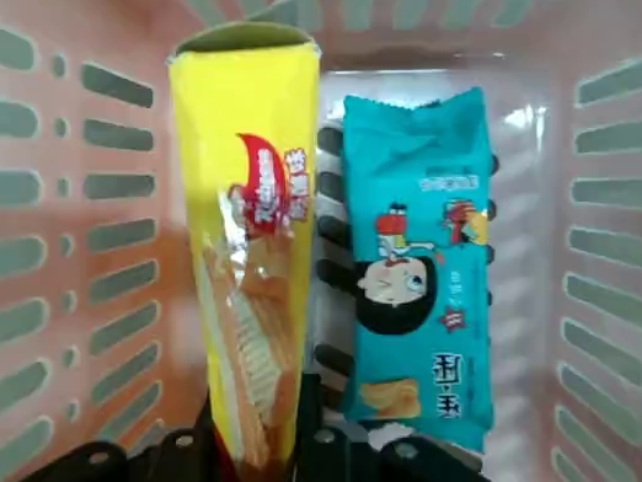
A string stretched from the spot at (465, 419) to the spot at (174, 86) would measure 144 mm.
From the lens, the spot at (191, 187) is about 103 mm away.
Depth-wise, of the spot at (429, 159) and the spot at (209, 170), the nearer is the spot at (209, 170).
